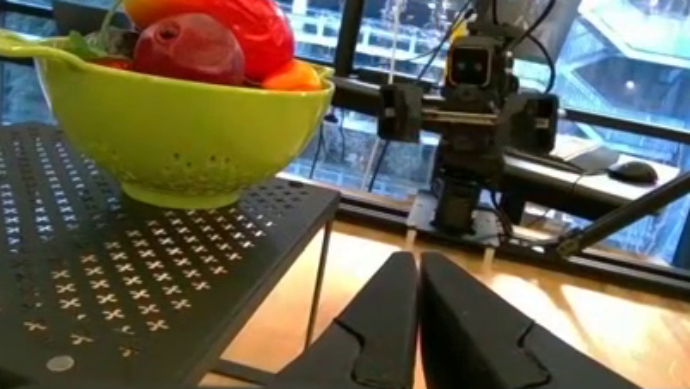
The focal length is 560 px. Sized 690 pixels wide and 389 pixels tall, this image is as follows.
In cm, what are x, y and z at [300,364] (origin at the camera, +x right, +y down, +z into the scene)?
(-0.5, 1.9, 6.5)

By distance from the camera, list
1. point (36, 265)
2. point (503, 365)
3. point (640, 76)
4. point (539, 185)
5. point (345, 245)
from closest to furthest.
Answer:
point (503, 365) < point (36, 265) < point (345, 245) < point (539, 185) < point (640, 76)

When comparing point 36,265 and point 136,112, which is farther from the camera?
point 136,112

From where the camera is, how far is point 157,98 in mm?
229

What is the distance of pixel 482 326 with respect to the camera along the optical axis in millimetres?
73

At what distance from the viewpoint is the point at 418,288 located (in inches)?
3.45

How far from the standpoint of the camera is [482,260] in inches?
28.77

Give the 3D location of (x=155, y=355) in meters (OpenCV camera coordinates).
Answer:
(-0.056, 0.048, 0.169)

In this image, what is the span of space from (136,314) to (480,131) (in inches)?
18.78

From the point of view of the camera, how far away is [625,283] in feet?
2.397

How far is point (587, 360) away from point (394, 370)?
0.076 feet

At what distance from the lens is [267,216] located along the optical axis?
30.2 centimetres

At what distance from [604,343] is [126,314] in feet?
1.702

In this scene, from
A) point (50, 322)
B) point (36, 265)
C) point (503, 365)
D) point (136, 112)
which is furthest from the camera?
point (136, 112)

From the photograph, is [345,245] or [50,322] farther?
[345,245]

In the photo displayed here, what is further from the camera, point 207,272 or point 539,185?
point 539,185

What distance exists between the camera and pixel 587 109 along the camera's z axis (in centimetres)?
327.7

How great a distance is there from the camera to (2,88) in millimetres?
3744

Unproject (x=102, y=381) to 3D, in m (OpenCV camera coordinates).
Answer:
(-0.066, 0.051, 0.153)

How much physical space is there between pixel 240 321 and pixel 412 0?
292.4 centimetres

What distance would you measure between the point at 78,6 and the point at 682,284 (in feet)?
7.915

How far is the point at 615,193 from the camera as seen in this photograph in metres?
0.990

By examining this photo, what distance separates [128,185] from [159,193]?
0.056ft
